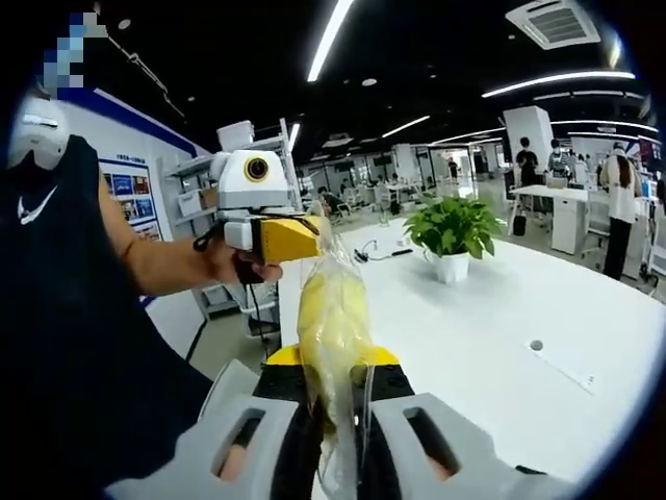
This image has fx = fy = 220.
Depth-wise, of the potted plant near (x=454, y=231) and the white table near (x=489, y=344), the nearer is the white table.
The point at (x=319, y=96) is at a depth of three hundred four centimetres.
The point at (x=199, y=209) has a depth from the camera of two hundred one centimetres.
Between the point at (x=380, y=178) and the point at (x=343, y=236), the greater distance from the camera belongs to the point at (x=380, y=178).
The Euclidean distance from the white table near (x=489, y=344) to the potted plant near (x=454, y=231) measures thirty-eight centimetres.
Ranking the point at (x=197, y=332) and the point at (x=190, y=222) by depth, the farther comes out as the point at (x=190, y=222).
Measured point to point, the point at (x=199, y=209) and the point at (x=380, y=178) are four hundred eighty-three centimetres apart.
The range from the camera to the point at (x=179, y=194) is two hundred twenty-one centimetres.
